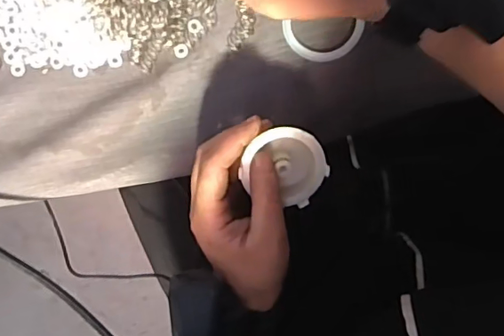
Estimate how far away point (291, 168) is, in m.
0.32
